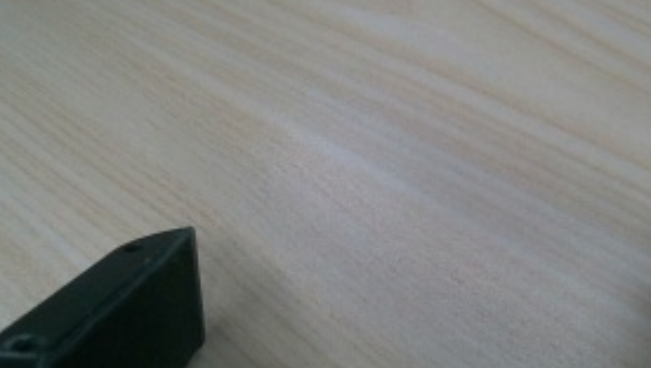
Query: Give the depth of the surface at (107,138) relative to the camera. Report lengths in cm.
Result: 12.9 centimeters
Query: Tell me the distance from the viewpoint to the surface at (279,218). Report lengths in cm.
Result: 11.3 centimeters
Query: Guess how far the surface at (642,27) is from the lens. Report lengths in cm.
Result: 12.8 centimeters
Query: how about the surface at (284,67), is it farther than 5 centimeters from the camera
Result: yes
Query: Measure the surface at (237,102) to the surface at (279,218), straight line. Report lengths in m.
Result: 0.034 meters
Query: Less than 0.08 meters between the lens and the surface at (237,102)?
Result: no
